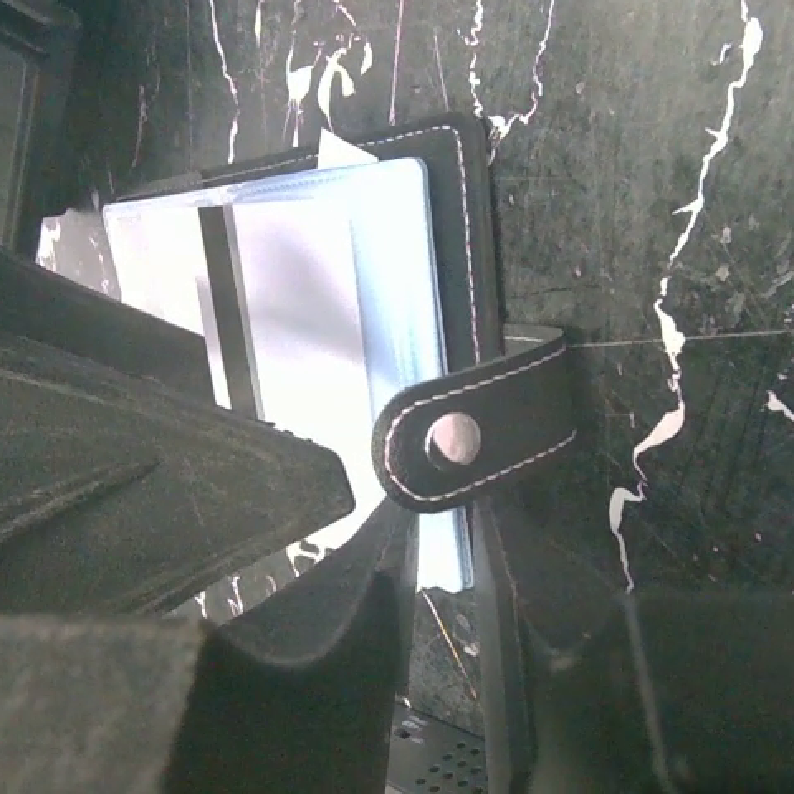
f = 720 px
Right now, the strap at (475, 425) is 0.03 m from the gripper tips.
